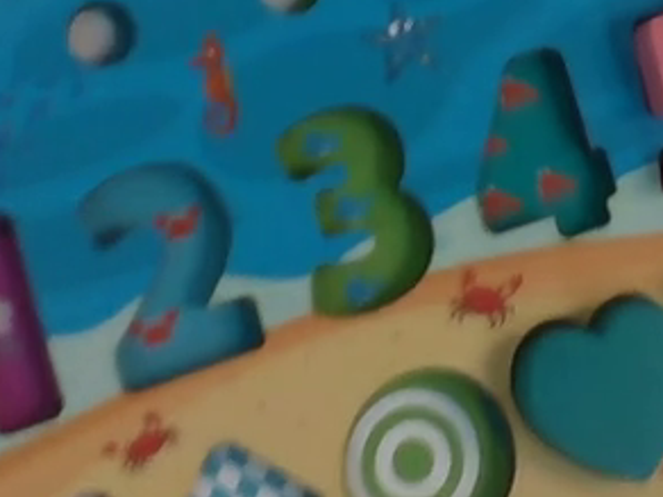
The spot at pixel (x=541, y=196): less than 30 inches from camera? Yep.
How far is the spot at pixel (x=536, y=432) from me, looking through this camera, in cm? About 26.9 centimeters from the camera.
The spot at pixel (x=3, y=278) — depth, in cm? Roughly 25.6 centimeters.
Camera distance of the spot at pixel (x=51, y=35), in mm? 257 millimeters, roughly.
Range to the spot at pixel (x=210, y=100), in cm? It's about 26.1 centimeters away.
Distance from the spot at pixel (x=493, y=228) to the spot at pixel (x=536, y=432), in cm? I'd say 4.1 centimeters.
